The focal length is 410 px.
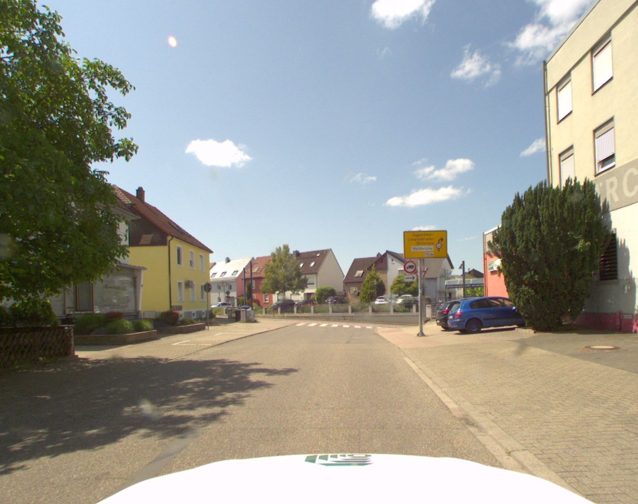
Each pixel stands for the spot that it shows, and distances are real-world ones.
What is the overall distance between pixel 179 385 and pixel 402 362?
521cm

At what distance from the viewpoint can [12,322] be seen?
1272 cm

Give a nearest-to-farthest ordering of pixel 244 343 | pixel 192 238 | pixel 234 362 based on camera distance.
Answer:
1. pixel 234 362
2. pixel 244 343
3. pixel 192 238

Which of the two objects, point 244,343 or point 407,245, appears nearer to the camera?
point 244,343

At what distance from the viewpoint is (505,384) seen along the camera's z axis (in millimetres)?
6639

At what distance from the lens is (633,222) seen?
12680 millimetres

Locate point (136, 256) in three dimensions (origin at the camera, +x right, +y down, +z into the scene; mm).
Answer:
(-14446, 476, 33086)

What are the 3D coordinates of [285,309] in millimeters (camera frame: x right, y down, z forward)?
(-4291, 7479, 52534)

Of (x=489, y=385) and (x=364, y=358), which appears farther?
(x=364, y=358)

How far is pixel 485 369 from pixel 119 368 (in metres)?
9.16

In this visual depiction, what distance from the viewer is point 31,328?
12.7m

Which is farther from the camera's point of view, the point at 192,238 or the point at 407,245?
the point at 192,238

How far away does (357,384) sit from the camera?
7206 mm

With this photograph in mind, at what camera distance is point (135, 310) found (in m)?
26.2

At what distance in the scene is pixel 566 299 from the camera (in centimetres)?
1382

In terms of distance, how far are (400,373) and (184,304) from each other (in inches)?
1238

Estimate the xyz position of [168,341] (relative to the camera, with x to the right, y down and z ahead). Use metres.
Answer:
(-6.62, 3.95, 17.98)

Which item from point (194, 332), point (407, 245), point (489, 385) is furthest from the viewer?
point (194, 332)

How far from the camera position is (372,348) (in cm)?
1303

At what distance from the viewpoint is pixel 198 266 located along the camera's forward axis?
41098mm

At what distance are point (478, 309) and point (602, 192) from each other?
5.88 m

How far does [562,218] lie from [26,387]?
15370mm

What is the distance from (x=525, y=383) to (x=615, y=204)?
33.3 ft
